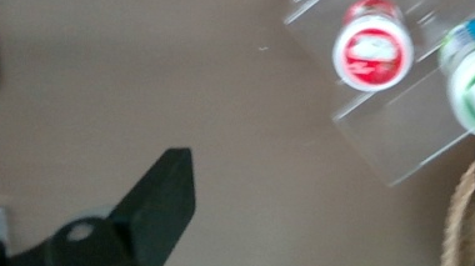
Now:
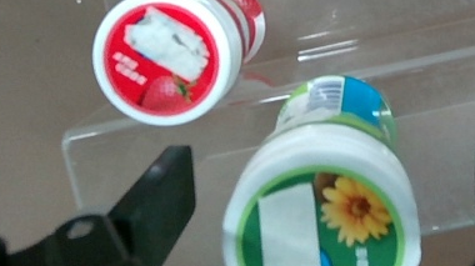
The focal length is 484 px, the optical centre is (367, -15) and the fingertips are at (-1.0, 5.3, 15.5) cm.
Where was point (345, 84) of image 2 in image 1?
[468, 26]
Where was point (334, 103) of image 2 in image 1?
[470, 39]
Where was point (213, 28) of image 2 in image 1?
[391, 30]
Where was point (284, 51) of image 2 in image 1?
[413, 22]
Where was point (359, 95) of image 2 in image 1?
out of view
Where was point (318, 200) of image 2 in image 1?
out of view
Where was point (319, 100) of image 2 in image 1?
[462, 40]
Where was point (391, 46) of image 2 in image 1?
out of view
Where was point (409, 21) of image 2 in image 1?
out of view
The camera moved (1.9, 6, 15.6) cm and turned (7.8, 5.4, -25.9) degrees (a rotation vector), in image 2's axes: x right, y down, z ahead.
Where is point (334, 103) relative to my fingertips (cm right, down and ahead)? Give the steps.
Match in image 1: (470, 39)
Lens distortion: small
With the camera's turn undone = (470, 39) rotated by (-7.8, -5.4, 25.9) degrees = (378, 134)
Disparity in x = 378 - 334 = 44 px
Pixels from centre = 378 - 367 = 11 px
Depth = (focal length · move right - pixels from centre · move ahead) / disparity = (484 · 1.9 - 11 · 15.6) / 44 = (919.6 - 171.6) / 44 = 748 / 44 = 17.0 cm
Right of the camera = (x - centre x) · depth / focal length = (334 - 367) · 17.0 / 484 = -1.2 cm
Down from the camera = (y - centre y) · depth / focal length = (103 - (-15)) · 17.0 / 484 = 4.1 cm
From the fingertips = (right, down, depth) - fingertips = (-1.2, 4.1, 17.0) - (-1.0, 5.3, 15.5) = (-0.2, -1.2, 1.5) cm
If I closed now, would that point be between the fingertips? no
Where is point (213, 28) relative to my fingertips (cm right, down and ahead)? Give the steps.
Match in image 1: (391, 30)
Lens distortion: small
With the camera's turn undone = (391, 30) rotated by (-7.8, -5.4, 25.9) degrees = (309, 92)
Disparity in x = 309 - 213 = 96 px
Pixels from centre = 309 - 367 = -58 px
Depth = (focal length · move right - pixels from centre · move ahead) / disparity = (484 · 1.9 - (-58) · 15.6) / 96 = (919.6 - (-904.8)) / 96 = 1824.4 / 96 = 19.0 cm
Right of the camera = (x - centre x) · depth / focal length = (213 - 367) · 19.0 / 484 = -6.0 cm
Down from the camera = (y - centre y) · depth / focal length = (28 - (-15)) · 19.0 / 484 = 1.7 cm
From the fingertips = (right, down, depth) - fingertips = (-6.0, 1.7, 19.0) - (-1.0, 5.3, 15.5) = (-5.0, -3.6, 3.5) cm
If I closed now, would that point be between the fingertips? no
